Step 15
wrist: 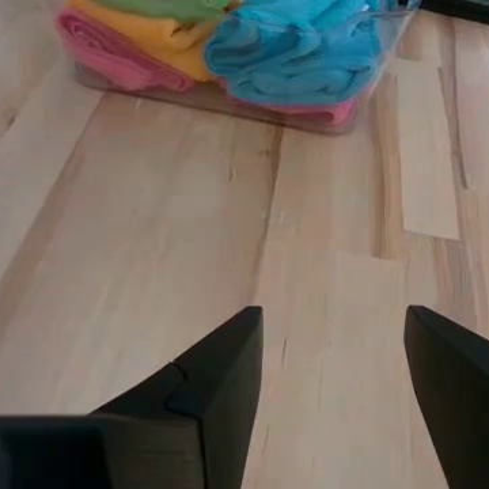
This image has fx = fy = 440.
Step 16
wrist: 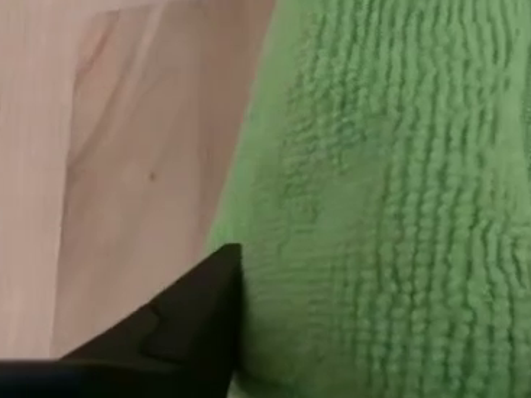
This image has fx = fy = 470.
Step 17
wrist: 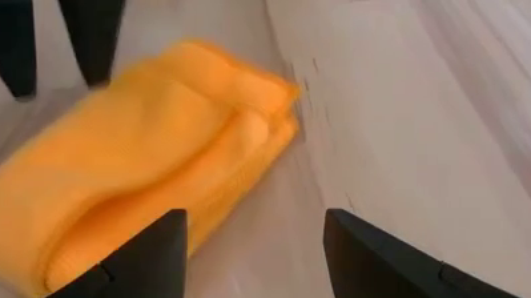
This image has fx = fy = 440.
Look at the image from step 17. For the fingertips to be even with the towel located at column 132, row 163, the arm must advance 9.4 centimetres.
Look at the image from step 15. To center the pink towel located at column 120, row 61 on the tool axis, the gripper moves 13.8 centimetres to the left and 7.0 centimetres up.
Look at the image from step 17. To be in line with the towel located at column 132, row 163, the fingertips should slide 5.4 centimetres to the left.
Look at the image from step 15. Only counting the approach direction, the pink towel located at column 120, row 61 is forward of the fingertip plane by 24.3 centimetres.
